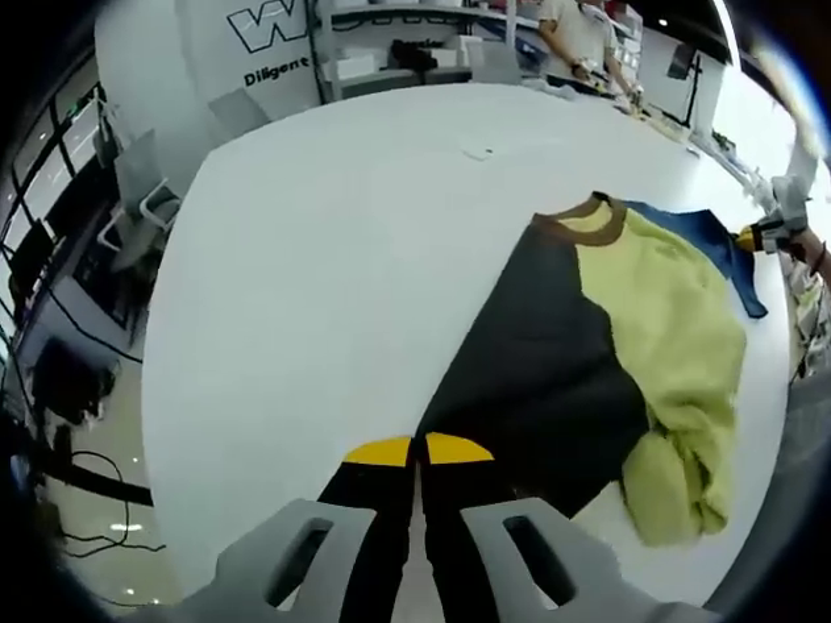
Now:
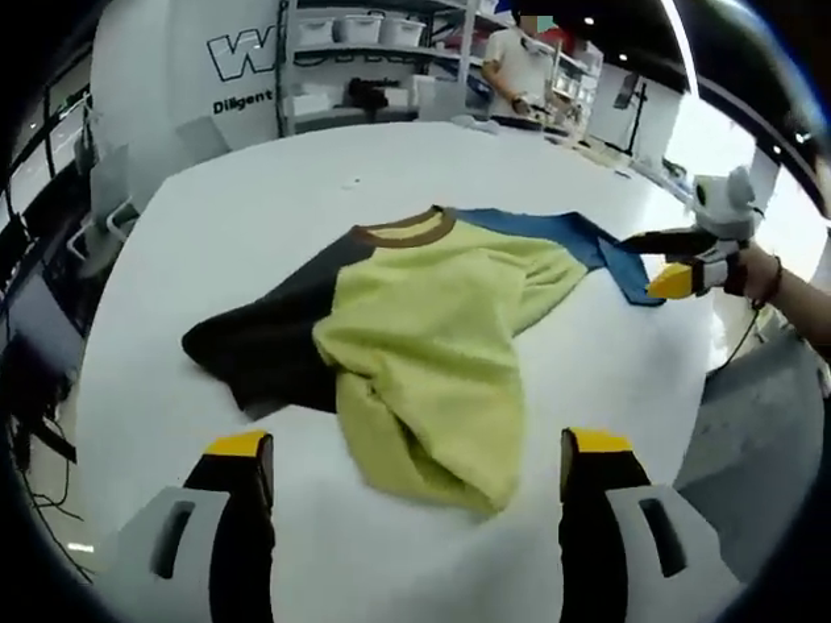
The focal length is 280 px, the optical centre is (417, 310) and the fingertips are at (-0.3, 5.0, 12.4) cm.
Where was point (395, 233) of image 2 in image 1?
[581, 225]
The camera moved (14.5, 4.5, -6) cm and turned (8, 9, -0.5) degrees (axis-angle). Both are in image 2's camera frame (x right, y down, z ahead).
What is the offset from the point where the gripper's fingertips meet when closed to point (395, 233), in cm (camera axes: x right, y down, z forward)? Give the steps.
Match in image 1: (581, 225)
Lens distortion: too large to triangulate
Depth by eye ~ 31.7 cm
Right of the camera ~ -2.5 cm
Down from the camera ~ -9.0 cm
Offset = (right, down, depth) - fingertips = (-2.5, -9.0, 31.7) - (-0.3, 5.0, 12.4) = (-2.2, -14.0, 19.3) cm
Between the fingers? no
